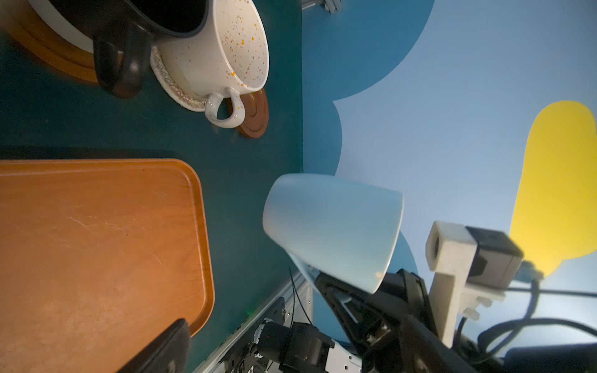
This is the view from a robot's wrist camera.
can u tell if the brown wooden coaster near (x=253, y=126) is left or right of gripper
Answer:
Left, judging by the image.
In the left-right direction, how far is the light blue cup from the fingers?
Answer:
Probably 3.1 centimetres to the right.
How far must the jaws travel forward to reach the level of the brown wooden coaster near (x=253, y=126)?
Answer:
Something like 34.3 centimetres.
What's the approach distance from the fingertips to the light blue cup?
Answer:
Around 7.8 centimetres forward.
